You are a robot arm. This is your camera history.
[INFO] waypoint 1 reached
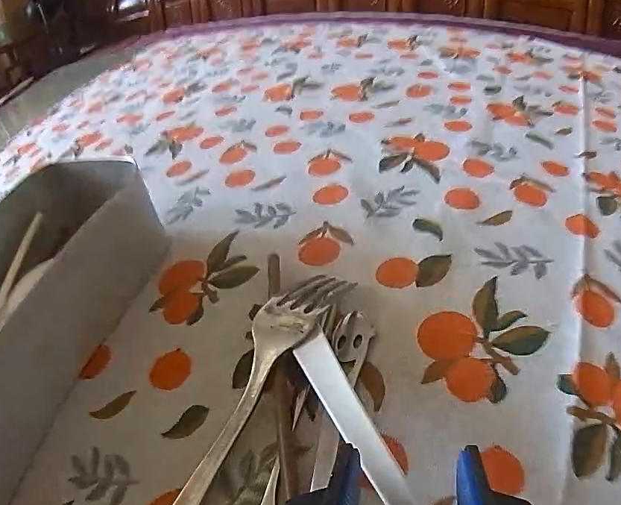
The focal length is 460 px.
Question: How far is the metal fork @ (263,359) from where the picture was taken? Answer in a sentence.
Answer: The camera is 174 millimetres from the metal fork @ (263,359).

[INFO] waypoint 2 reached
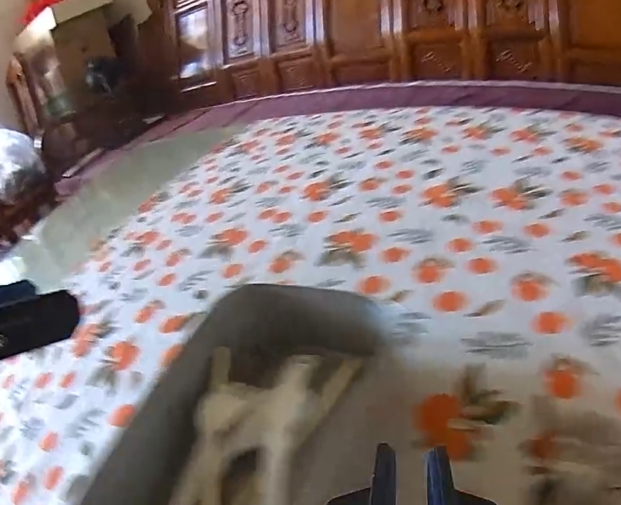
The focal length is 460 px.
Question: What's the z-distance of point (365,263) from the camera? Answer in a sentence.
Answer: It's 366 millimetres away.

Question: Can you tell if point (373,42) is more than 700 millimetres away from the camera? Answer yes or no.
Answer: Yes.

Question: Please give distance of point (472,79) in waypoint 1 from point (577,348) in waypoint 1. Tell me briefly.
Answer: 311 millimetres

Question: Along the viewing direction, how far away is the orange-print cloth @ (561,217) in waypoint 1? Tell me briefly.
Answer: Close to 229 millimetres.

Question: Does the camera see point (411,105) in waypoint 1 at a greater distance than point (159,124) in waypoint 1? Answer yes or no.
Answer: No.

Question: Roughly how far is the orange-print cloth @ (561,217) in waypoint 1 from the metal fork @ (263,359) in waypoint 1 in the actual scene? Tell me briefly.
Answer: roughly 177 millimetres

